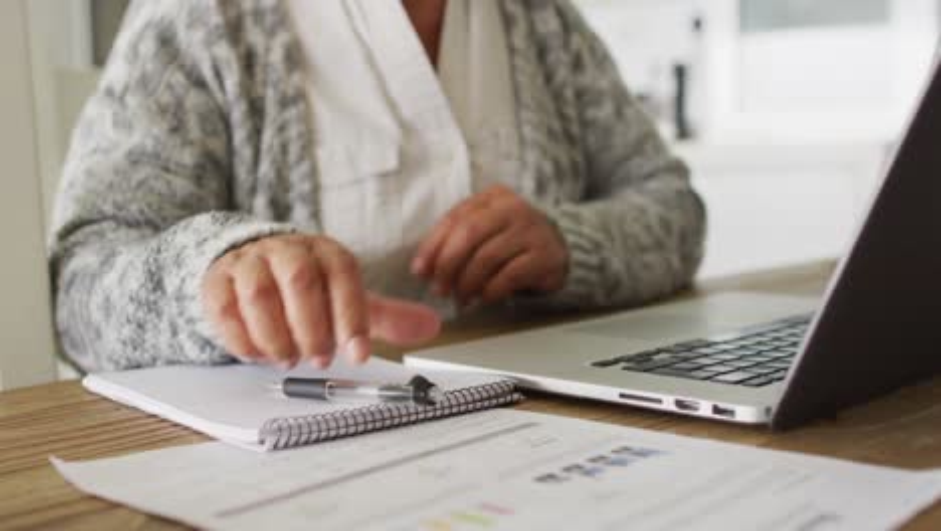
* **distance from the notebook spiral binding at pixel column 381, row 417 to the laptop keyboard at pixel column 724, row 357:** 1 foot.
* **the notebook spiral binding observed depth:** 4 feet.
